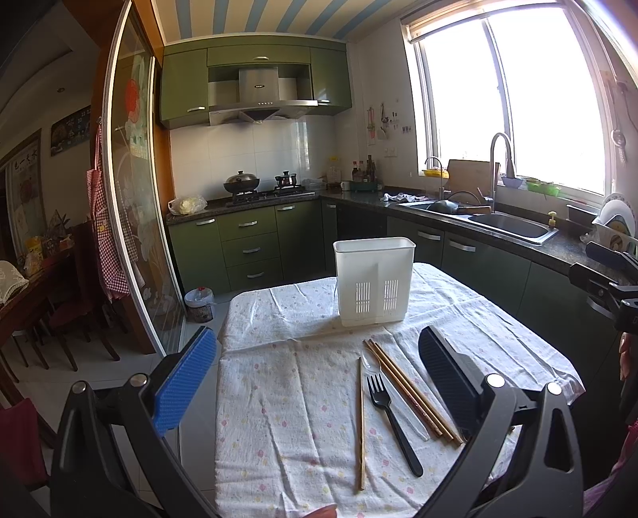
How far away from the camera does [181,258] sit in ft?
5.688

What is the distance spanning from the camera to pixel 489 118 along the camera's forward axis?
1.036 m

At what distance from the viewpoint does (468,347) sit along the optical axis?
35.9cm

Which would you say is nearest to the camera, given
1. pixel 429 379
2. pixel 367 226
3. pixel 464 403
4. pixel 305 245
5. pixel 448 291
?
pixel 464 403

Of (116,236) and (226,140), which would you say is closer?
(116,236)

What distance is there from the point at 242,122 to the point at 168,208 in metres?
1.097

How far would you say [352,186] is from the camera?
2107mm

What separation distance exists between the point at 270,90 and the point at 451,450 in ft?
7.911

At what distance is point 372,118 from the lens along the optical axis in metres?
1.904

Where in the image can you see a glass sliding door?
(136,223)

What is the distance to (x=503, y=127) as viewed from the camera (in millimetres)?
974

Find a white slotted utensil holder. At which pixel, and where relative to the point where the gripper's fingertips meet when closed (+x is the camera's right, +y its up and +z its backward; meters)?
[374,281], offset (0.102, -0.001, -0.296)

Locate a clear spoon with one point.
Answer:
(369, 361)

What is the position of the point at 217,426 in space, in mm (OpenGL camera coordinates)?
(-136, -226, -259)

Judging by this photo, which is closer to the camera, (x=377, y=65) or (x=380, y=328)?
(x=380, y=328)

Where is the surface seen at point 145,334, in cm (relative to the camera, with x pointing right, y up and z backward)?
(-112.1, -48.3, -126.7)

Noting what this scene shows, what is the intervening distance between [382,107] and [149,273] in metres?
2.125

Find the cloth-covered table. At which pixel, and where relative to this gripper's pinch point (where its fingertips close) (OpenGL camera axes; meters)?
(279,407), offset (-0.051, -0.168, -0.164)

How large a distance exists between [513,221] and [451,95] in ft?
3.328

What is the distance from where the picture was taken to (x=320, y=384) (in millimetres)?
334

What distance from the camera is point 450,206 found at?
1078 millimetres
